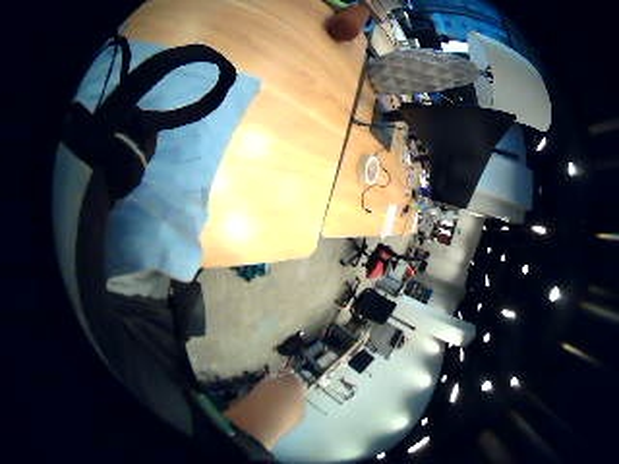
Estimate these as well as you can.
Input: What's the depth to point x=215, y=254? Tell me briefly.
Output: Along the camera's viewing axis, point x=215, y=254 is 9.2 inches out.
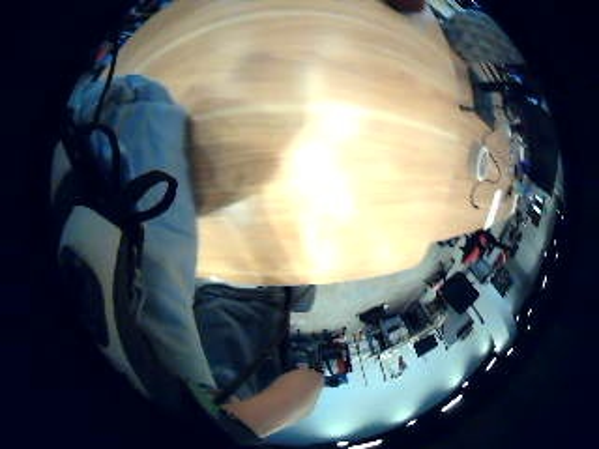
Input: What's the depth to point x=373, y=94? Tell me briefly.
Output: Along the camera's viewing axis, point x=373, y=94 is 7.0 inches out.
